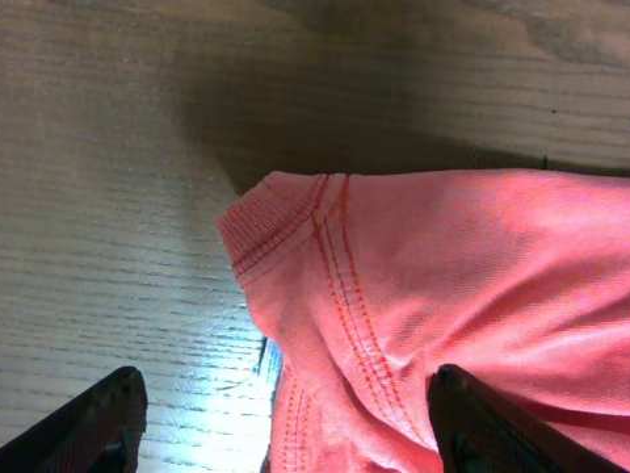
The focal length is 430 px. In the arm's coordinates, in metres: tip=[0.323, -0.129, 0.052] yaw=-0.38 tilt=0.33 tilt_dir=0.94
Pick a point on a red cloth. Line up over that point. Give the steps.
Red cloth: pixel (520, 275)
Spot straight below the gripper: (275, 328)
Offset right in the image ≈ 0.085 m
Offset up in the image ≈ 0.014 m
Image right, in the arm's axes = (cos(yaw), sin(yaw)) = (cos(-0.38), sin(-0.38)) = (0.929, -0.371)
Image up, in the arm's axes = (-sin(yaw), cos(yaw)) = (0.371, 0.929)
Move = offset right × image right + offset up × image up = 0.085 × (0.929, -0.371) + 0.014 × (0.371, 0.929) = (0.084, -0.019) m
Target = tip + move = (0.323, -0.129) + (0.084, -0.019) = (0.407, -0.148) m
Distance to move = √(0.084² + (-0.019)²) = 0.086 m
Lined up to begin with (within 0.02 m)? 0.086 ≥ 0.02, so no
